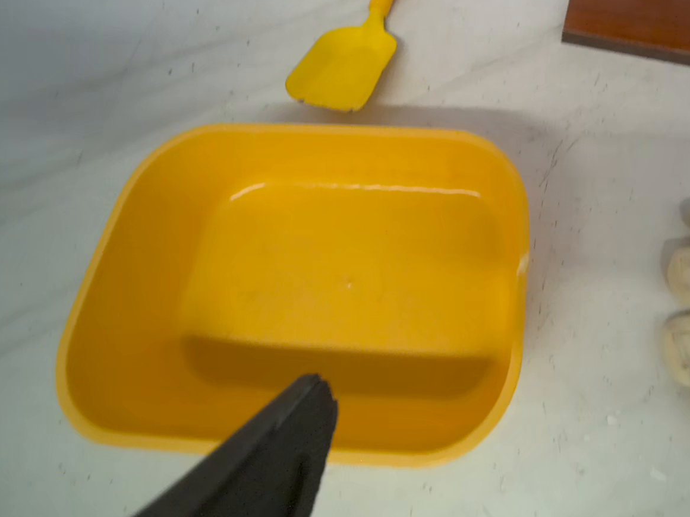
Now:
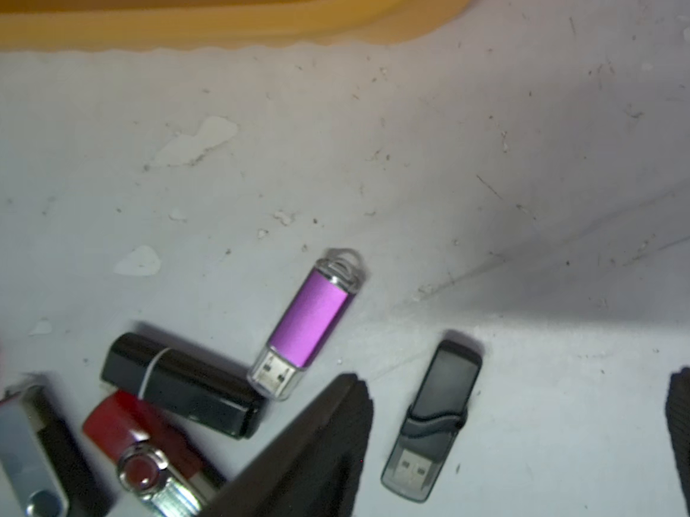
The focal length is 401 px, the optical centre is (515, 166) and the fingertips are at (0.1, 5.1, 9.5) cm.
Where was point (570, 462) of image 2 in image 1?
out of view
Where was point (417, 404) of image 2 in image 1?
out of view
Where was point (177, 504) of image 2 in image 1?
out of view
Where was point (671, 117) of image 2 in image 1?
[602, 475]
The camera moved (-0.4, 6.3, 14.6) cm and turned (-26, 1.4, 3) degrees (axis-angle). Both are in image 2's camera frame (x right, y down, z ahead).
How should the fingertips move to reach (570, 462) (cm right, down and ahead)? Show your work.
Same point in image 1: out of view, so can't triangulate
Depth ≈ 15.0 cm
Right of the camera ≈ 2.1 cm
Down from the camera ≈ 10.4 cm
From the fingertips = (right, down, depth) − fingertips = (2.1, 10.4, 15.0) − (0.1, 5.1, 9.5) = (2.0, 5.3, 5.5) cm
If I closed now, would that point be between the fingertips? no
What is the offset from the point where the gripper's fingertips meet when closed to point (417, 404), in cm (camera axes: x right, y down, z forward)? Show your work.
Same point in image 1: out of view, so can't triangulate
Depth ≈ 14.5 cm
Right of the camera ≈ -3.5 cm
Down from the camera ≈ 8.1 cm
From the fingertips = (right, down, depth) − fingertips = (-3.5, 8.1, 14.5) − (0.1, 5.1, 9.5) = (-3.6, 3.0, 5.0) cm
If I closed now, would that point be between the fingertips? no
